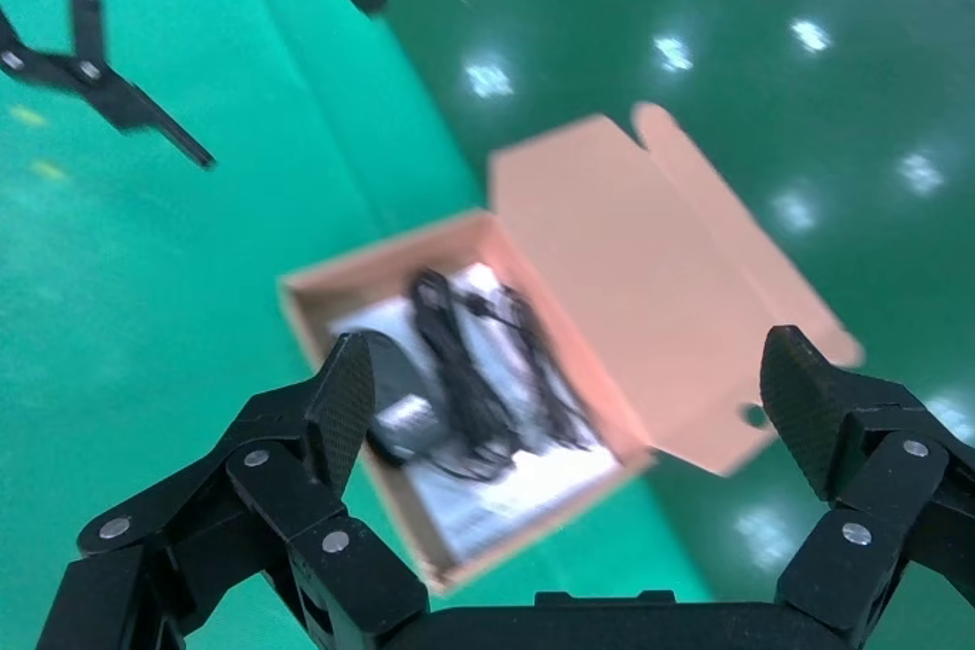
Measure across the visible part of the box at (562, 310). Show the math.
True size ~ 28.7 cm
Opposite edges: (489, 169), (643, 467)
Size in the image = sqrt((643 - 489)**2 + (467 - 169)**2) = 335 px
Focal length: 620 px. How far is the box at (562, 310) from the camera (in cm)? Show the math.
Depth = focal length * true size / size in the image = 620 * 28.7 / 335 = 53.1 cm
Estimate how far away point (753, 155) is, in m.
0.759
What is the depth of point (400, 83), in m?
0.663
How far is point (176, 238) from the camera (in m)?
0.500
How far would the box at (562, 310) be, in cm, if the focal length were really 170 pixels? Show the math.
Depth = focal length * true size / size in the image = 170 * 28.7 / 335 = 14.6 cm
